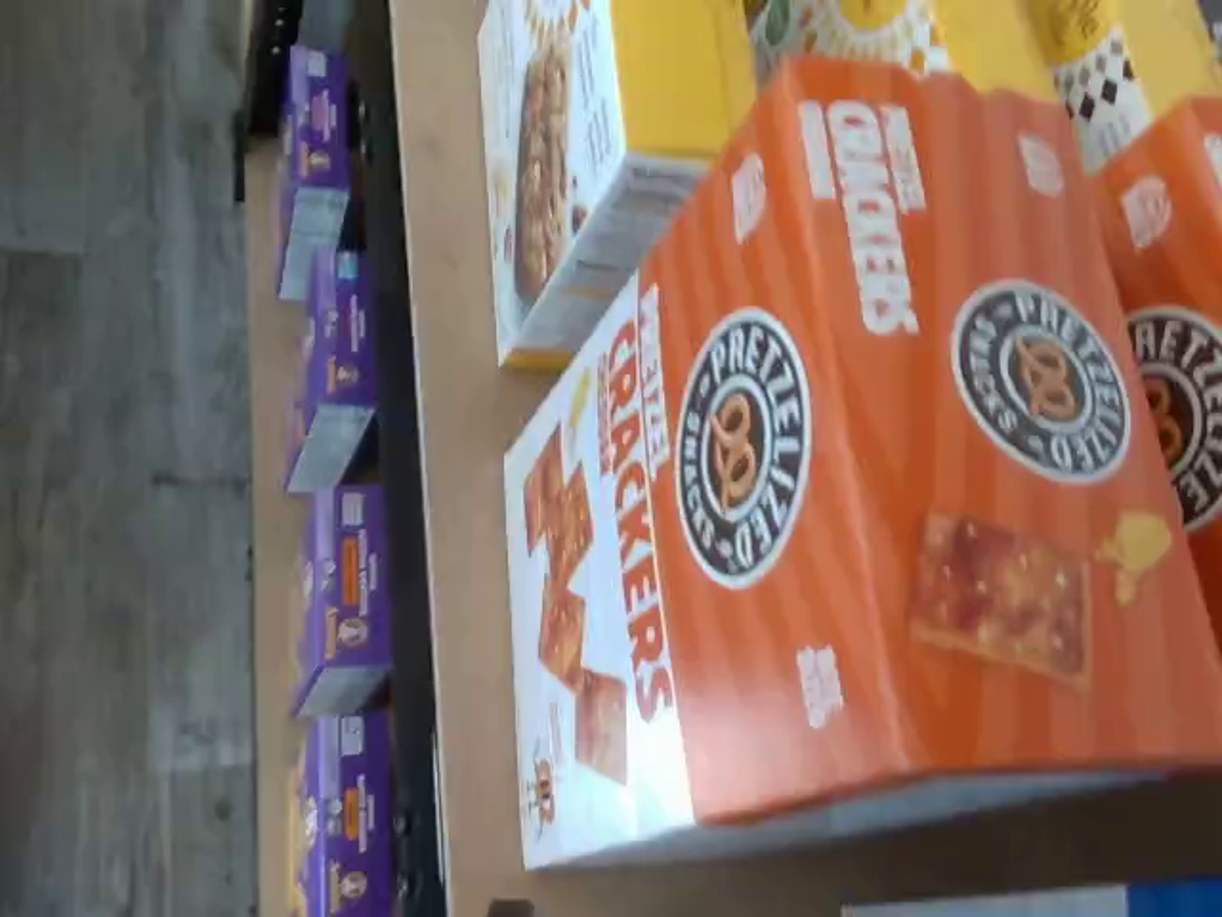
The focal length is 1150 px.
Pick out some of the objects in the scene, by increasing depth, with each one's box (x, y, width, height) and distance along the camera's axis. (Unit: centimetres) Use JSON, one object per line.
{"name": "orange cracker box", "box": [504, 57, 718, 810], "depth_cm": 19.3}
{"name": "orange cracker box", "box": [1096, 97, 126, 537], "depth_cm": 28.0}
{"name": "yellow snack box", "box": [477, 0, 277, 369], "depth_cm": 32.1}
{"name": "purple box", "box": [290, 711, 107, 206], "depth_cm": 76.7}
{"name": "purple box", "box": [292, 485, 99, 231], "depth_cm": 81.1}
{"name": "purple box", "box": [284, 252, 92, 241], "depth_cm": 89.7}
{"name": "purple box", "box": [277, 46, 76, 256], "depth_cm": 93.6}

